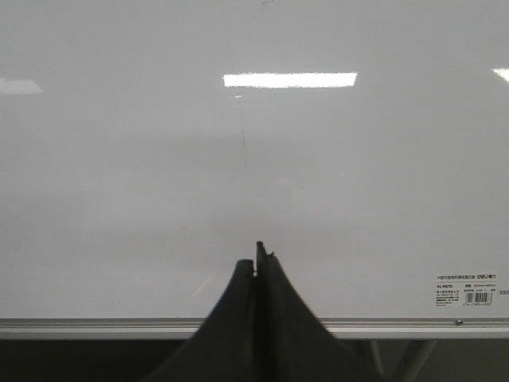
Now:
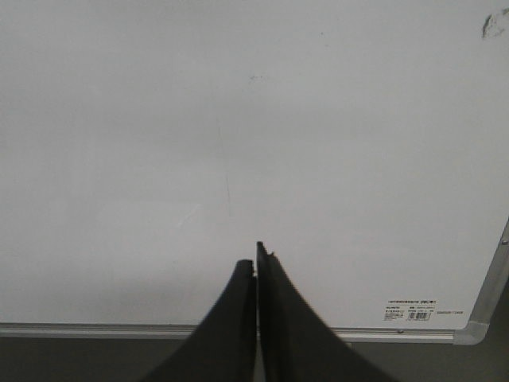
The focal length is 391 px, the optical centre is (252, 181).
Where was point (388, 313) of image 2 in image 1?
[440, 295]
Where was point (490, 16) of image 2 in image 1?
out of view
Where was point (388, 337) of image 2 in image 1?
[445, 331]
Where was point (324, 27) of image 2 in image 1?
out of view
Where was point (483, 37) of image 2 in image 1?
out of view
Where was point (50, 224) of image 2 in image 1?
[51, 181]
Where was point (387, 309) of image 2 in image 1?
[438, 290]
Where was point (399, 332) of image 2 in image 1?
[458, 323]
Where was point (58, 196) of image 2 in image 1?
[63, 146]
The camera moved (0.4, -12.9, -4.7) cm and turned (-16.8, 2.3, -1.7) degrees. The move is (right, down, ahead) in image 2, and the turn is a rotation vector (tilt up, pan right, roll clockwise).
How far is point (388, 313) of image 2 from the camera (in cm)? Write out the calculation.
Match in image 1: (440, 295)
Lens distortion: small
Without the rotation = (440, 295) rotated by (16.8, -2.3, 1.7) degrees = (412, 181)
Parallax in y = 181 - 313 = -132 px
Pixels from centre = 181 - 181 = 0 px
Depth = (focal length * move down - pixels from centre * move ahead) / parallax = (391 * (-12.9) - 0 * (-4.7)) / (-132) = (-5043.9 - 0) / (-132) = -5043.9 / (-132) = 38.2 cm
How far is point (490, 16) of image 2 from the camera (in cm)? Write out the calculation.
Match in image 1: out of view, so can't triangulate
Depth: about 26.1 cm
